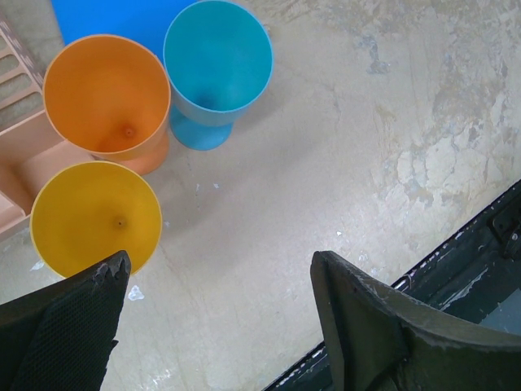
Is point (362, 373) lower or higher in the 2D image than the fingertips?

Lower

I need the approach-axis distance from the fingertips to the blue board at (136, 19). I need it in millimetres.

338 mm

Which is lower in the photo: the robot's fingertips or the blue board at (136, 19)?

The robot's fingertips

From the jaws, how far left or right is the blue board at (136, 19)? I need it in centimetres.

Left by 11.8 cm

